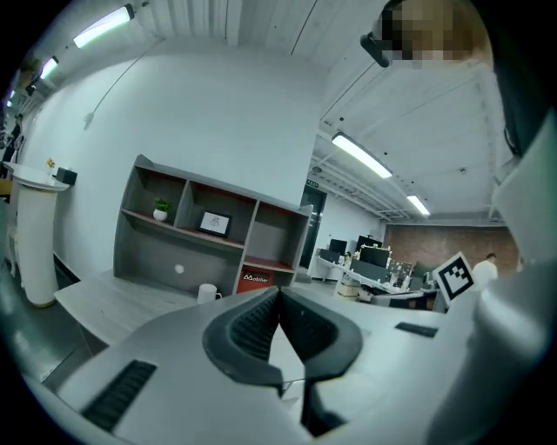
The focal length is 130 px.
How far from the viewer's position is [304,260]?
12.757 ft

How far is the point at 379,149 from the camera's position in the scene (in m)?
1.792

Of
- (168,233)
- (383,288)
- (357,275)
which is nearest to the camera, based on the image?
(168,233)

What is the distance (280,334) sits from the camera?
48.0cm

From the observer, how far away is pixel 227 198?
25.21 inches

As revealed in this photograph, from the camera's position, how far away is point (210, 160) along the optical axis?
2.041 ft

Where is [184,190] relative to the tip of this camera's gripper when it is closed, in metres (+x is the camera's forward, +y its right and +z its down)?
(0.364, -0.399, -0.188)

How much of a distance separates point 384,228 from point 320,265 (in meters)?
3.384

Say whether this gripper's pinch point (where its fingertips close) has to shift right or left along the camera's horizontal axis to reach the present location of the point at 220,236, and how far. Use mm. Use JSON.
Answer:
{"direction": "left", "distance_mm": 289}

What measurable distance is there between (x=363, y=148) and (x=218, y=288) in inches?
86.50

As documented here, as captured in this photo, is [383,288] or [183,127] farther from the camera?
[383,288]

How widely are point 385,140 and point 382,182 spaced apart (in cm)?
140.5

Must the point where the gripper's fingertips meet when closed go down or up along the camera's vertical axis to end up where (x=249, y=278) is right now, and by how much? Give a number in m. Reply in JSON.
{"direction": "down", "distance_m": 0.229}

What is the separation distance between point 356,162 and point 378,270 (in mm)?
2142

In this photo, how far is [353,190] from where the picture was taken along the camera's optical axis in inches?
139.81

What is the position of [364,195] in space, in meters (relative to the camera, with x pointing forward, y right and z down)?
(3.569, 2.652, -0.829)

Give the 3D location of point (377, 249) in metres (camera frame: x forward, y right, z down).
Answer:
(2.014, 1.792, 0.487)

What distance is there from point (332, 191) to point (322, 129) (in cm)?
233.9

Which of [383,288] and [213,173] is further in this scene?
[383,288]

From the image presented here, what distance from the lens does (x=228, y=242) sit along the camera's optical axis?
54.2 cm

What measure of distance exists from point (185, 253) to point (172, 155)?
54.4 centimetres

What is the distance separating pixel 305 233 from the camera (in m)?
0.636

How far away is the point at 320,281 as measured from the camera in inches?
146.36

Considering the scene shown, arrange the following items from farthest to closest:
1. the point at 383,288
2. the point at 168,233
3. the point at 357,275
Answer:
the point at 357,275, the point at 383,288, the point at 168,233

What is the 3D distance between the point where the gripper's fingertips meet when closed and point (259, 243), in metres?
0.594

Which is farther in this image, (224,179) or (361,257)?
(361,257)

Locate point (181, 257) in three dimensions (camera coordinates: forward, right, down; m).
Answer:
(0.585, -0.502, 0.182)
